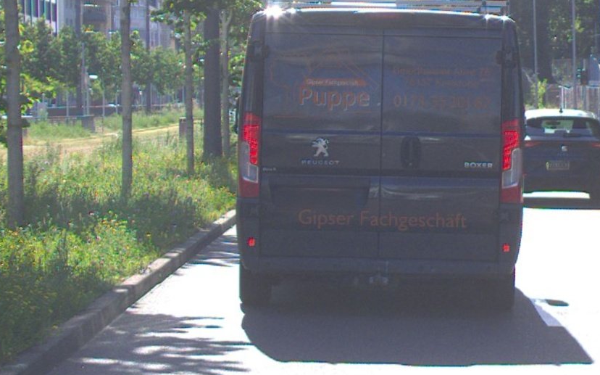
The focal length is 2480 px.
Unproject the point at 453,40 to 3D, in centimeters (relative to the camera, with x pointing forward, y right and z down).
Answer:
(1680, 104, -99)

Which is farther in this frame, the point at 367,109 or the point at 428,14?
the point at 428,14

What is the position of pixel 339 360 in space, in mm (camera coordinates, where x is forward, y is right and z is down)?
(14511, 232, 999)

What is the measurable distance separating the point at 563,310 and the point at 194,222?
7320 mm

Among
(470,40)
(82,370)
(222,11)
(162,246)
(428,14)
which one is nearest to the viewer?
(82,370)

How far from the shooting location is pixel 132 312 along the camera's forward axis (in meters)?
16.7

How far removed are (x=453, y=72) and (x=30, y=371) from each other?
197 inches

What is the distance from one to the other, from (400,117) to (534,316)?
182cm

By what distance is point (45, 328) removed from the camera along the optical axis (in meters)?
14.1

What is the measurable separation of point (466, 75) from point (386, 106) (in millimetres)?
579

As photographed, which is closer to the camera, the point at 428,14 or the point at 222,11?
the point at 428,14

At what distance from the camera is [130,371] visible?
45.7 feet

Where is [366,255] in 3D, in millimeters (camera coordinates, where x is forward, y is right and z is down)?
(16880, 452, 459)

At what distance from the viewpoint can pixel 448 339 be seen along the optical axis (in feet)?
52.3

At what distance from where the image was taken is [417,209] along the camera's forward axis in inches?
662

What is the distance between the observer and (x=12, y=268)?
53.0ft

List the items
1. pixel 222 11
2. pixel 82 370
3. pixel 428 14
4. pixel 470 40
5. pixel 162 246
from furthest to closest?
pixel 222 11
pixel 162 246
pixel 428 14
pixel 470 40
pixel 82 370

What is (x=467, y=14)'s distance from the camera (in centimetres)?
1683

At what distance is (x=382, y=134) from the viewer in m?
16.8

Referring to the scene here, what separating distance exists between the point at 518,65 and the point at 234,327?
2.60 m

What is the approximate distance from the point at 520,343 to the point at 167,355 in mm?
2345

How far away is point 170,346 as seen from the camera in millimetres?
15280

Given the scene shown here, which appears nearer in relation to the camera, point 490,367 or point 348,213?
point 490,367
